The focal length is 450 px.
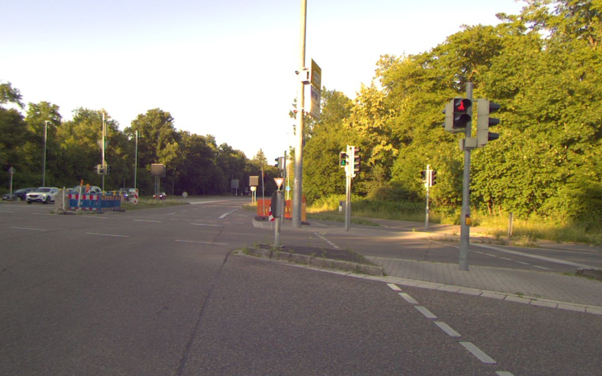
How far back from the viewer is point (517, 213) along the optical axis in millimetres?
29014

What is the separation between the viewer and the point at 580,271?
30.1 ft

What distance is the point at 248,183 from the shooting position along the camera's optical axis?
193 ft

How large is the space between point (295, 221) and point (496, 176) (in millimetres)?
15197

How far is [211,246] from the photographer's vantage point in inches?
405

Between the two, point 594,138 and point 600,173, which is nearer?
point 600,173

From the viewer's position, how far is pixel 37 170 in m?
61.8

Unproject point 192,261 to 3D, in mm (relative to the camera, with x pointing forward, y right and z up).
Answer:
(8069, -1979, -1293)

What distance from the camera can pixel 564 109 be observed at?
93.7 ft

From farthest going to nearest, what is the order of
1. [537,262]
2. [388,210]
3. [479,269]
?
[388,210] > [537,262] > [479,269]

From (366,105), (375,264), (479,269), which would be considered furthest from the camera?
(366,105)

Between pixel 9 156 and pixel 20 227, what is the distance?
2265 inches

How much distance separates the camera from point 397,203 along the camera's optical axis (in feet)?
114

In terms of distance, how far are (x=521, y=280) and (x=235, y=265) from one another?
469 cm

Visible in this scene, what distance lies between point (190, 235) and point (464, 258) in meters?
7.09

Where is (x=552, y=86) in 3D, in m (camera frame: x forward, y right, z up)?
(28.60, 14.62, 5.74)

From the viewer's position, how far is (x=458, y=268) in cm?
890

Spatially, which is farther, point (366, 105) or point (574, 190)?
point (366, 105)

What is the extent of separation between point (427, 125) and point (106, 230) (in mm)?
37156

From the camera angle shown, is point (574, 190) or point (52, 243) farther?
point (574, 190)

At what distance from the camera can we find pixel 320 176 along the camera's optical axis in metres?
46.9

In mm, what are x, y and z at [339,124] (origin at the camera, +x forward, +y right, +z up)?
(51243, 4124, 6761)

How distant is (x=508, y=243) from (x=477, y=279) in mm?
8702
